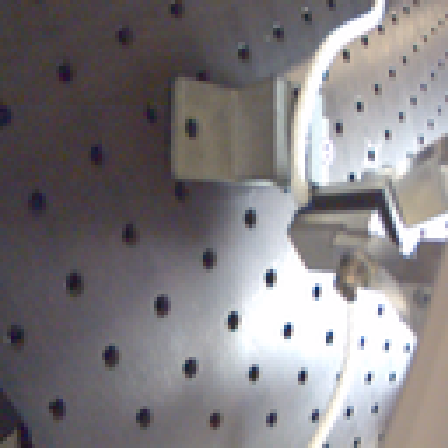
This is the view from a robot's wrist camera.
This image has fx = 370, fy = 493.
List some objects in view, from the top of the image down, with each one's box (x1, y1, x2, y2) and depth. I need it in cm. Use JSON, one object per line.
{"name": "white cable", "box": [290, 0, 385, 206], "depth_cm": 13.4}
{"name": "perforated metal panel", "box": [0, 0, 444, 448], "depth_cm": 13.2}

